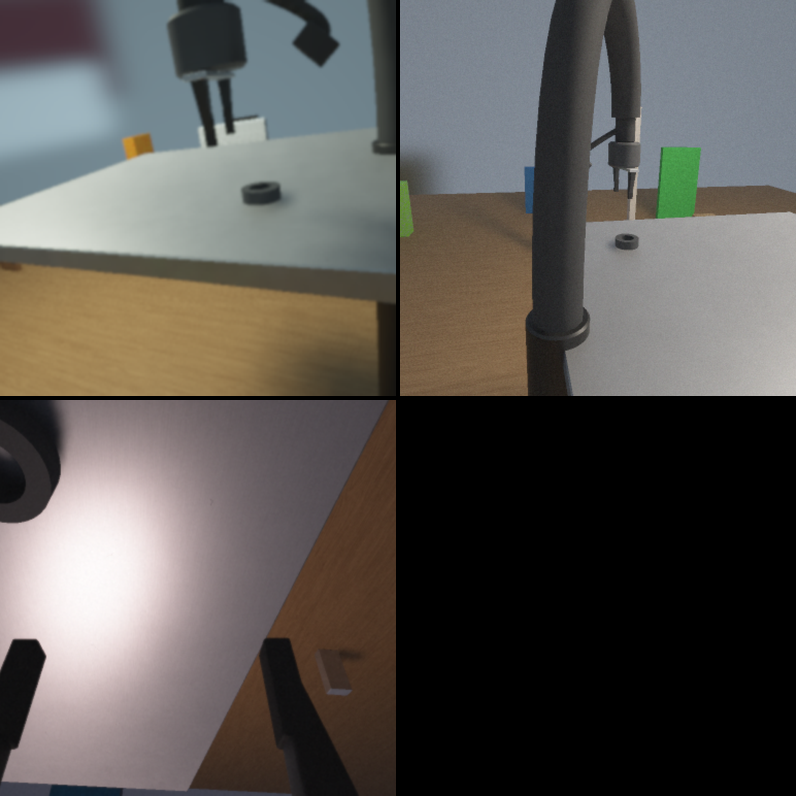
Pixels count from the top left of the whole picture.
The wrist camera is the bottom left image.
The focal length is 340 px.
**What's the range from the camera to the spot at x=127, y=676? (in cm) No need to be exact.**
Approximately 33 cm

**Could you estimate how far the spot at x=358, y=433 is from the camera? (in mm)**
Approximately 166 mm

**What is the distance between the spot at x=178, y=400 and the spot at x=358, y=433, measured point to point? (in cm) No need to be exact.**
Approximately 9 cm

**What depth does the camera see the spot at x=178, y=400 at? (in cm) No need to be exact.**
Approximately 15 cm

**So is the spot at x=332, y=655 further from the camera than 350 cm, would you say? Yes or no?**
No

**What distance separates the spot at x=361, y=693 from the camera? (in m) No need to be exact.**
Approximately 2.36 m

